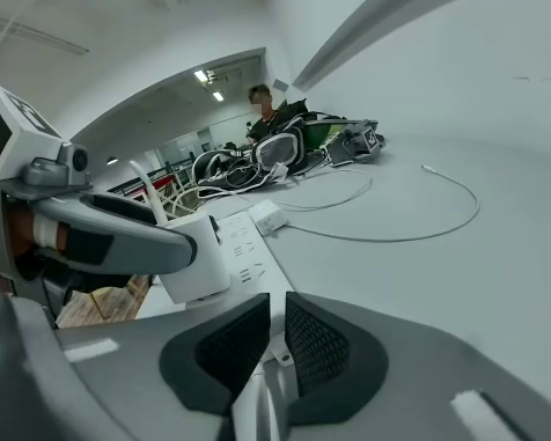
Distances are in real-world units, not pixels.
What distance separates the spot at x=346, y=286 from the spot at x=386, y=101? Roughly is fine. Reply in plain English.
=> They're about 127 centimeters apart.
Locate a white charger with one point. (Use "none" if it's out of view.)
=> x=208, y=278
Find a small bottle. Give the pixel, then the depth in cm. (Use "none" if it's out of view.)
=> none
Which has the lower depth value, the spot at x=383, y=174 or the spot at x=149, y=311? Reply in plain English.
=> The nearer one is the spot at x=149, y=311.
